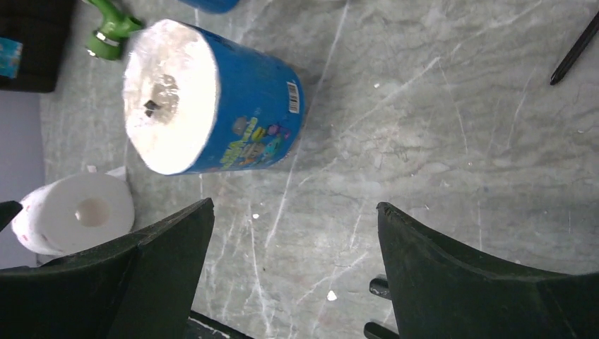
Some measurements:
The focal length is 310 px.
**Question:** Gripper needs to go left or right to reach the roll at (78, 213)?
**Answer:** left

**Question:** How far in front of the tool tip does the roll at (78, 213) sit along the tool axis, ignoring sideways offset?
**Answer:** ~12.2cm

